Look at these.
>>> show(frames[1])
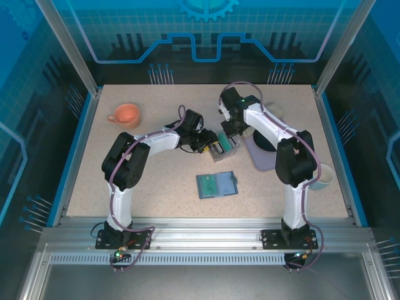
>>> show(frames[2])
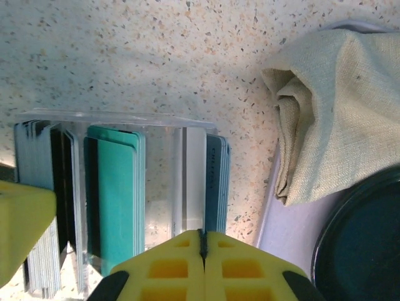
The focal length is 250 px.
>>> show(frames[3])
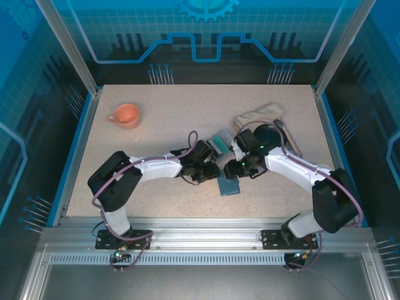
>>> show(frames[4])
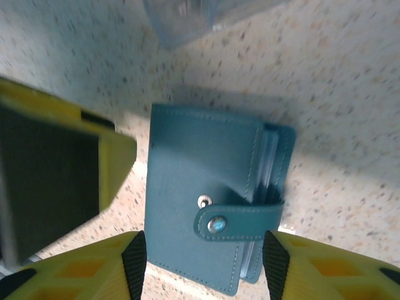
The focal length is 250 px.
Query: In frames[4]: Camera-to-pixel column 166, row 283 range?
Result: Pixel column 166, row 283 is at a depth of 18.9 cm.
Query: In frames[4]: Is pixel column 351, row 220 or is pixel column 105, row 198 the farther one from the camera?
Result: Of pixel column 351, row 220 and pixel column 105, row 198, the one with the larger depth is pixel column 351, row 220.
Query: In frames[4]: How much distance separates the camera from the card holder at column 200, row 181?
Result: Along the camera's viewing axis, the card holder at column 200, row 181 is 13.9 cm out.
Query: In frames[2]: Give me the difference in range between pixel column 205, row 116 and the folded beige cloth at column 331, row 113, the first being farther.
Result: The range offset of pixel column 205, row 116 beyond the folded beige cloth at column 331, row 113 is 4.0 cm.
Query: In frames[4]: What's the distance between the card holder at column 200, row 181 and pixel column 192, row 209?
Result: The straight-line distance between the card holder at column 200, row 181 and pixel column 192, row 209 is 1.8 cm.
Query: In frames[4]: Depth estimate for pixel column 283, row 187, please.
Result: The depth of pixel column 283, row 187 is 14.4 cm.
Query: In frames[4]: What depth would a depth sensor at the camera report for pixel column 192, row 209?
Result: The camera is separated from pixel column 192, row 209 by 14.5 cm.
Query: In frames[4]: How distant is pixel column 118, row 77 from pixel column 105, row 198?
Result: Pixel column 118, row 77 lies at a distance from pixel column 105, row 198 of about 9.3 cm.
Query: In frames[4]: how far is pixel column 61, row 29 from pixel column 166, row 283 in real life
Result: The distance from pixel column 166, row 283 to pixel column 61, row 29 is 20.4 cm.
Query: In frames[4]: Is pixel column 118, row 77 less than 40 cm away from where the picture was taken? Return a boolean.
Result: True
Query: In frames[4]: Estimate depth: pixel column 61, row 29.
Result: In camera coordinates, pixel column 61, row 29 has a depth of 17.2 cm.
